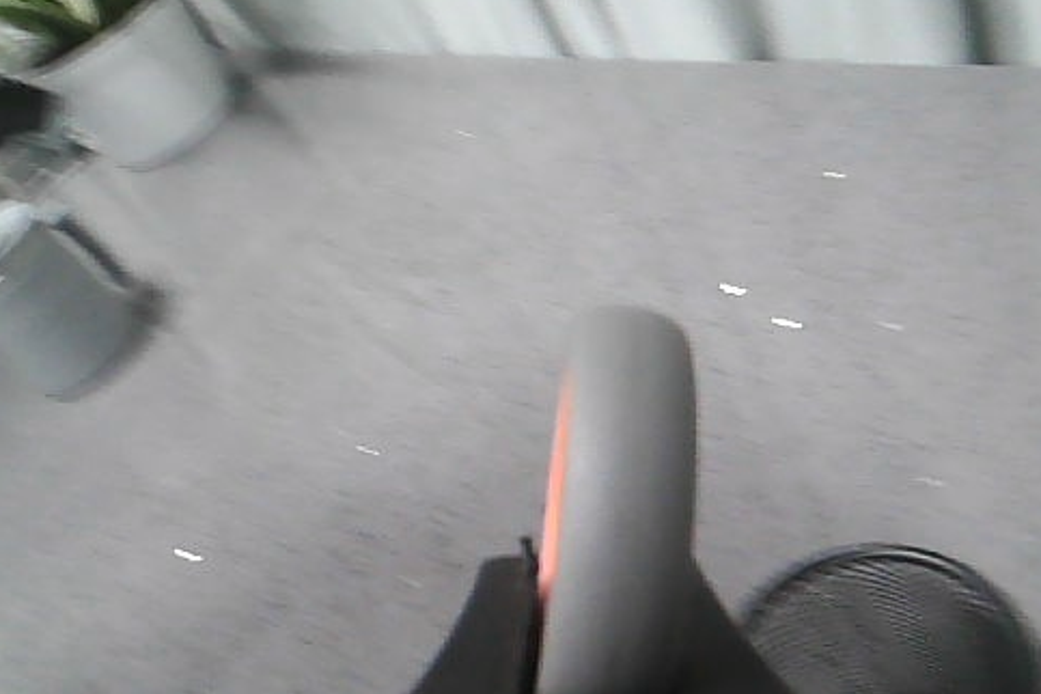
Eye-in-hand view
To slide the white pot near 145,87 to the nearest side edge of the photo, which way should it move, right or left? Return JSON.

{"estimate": "left"}

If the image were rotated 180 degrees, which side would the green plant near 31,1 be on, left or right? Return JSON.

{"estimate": "right"}

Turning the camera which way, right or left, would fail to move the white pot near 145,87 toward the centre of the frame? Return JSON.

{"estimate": "right"}

